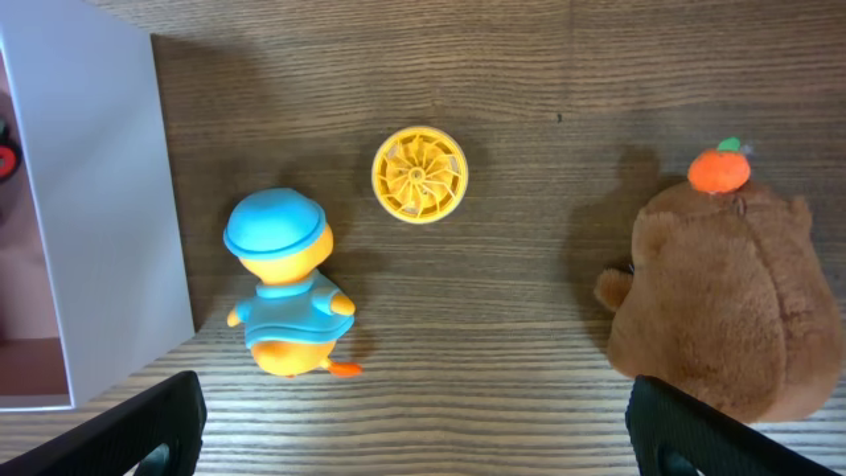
Prompt: How far to the left or right of where the gripper is pointing is the blue hat? Give it in cm. Answer in a sentence.
Response: The left/right gap between the gripper fingers and the blue hat measures 7.2 centimetres left.

Prompt: How far to the left or right of where the gripper is pointing is the brown plush toy? Give it in cm. Answer in a sentence.
Response: The left/right gap between the gripper fingers and the brown plush toy measures 12.6 centimetres right.

Prompt: what's the forward distance to the yellow disc from the fingertips along the approach axis
Give it in cm. Answer in a sentence.
Response: Only counting the approach direction, the yellow disc is forward of the fingertip plane by 15.2 centimetres.

Prompt: How far should the end effector advance along its axis to be level with the brown plush toy? Give it in cm. Answer in a sentence.
Response: In the gripper's forward direction, the gap from the tips to the brown plush toy measures 7.2 centimetres.

Prompt: Approach-axis distance from fingertips to the blue hat, please. Give it in cm. Answer in a sentence.
Response: In the pointing direction, the distance still to close between the jaws and the blue hat is 12.9 centimetres.

